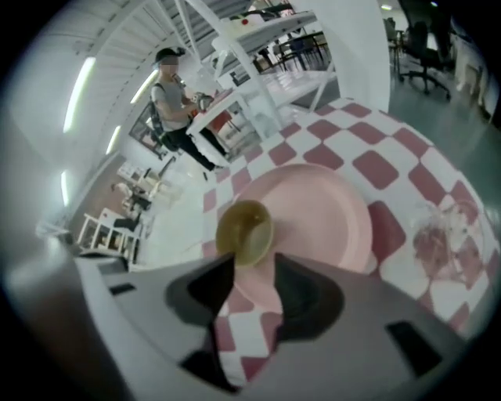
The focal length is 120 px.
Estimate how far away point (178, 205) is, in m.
2.157
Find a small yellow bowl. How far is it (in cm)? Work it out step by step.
Position in the image: (244, 233)
Endpoints: (216, 233), (272, 233)
Span in pixels = 272 - 216 = 56 px
Actual span ≈ 10.6 cm
Distance from the camera = focal length · actual span / span in pixels = 120 · 10.6 / 56 = 22.7 cm
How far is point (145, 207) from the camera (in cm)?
357.4
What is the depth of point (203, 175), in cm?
208.1
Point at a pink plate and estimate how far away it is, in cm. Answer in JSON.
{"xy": [321, 218], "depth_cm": 17.7}
